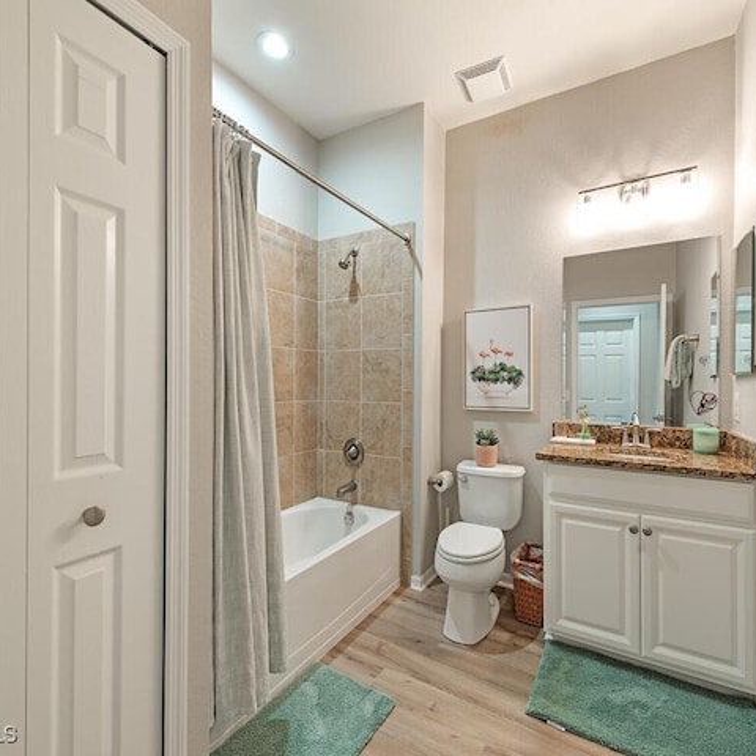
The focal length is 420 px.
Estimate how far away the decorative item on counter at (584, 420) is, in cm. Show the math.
Edges: (583, 404), (584, 439)
Actual size ≈ 18.6 cm
Apparent size = sqrt((584 - 583)^2 + (439 - 404)^2) = 35 px
Distance from the camera = focal length * actual size / apparent size = 420 * 18.6 / 35 = 223.2 cm
